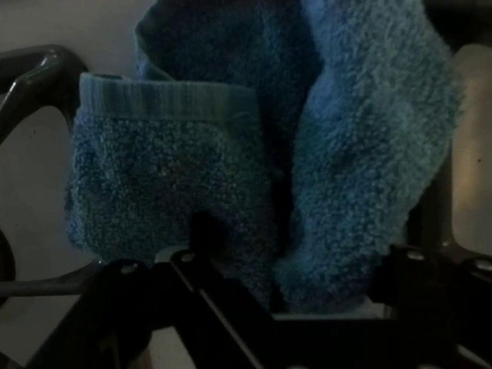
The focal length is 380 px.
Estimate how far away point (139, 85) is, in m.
0.127
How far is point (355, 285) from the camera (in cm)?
12.9
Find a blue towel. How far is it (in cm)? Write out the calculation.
Pixel: (340, 60)
Endpoints: (74, 128), (440, 163)
Span in pixels = √((440 − 74)² + (163 − 128)²) = 368 px
True span ≈ 13.1 cm
Distance = focal length × true span / span in pixels = 380 × 13.1 / 368 = 13.5 cm
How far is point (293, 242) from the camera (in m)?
0.145
